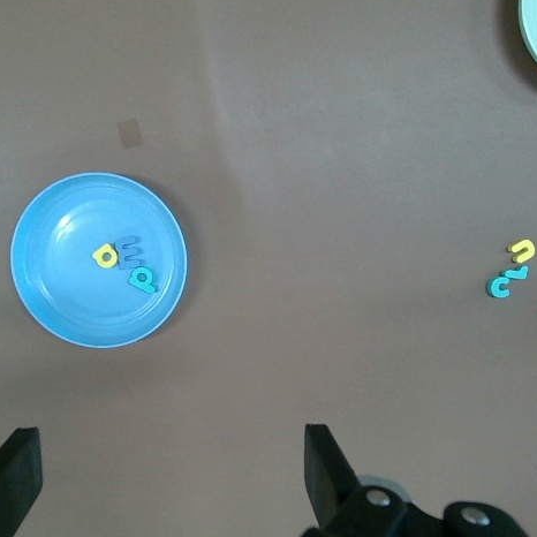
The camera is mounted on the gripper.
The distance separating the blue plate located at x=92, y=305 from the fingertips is 38.2 centimetres.
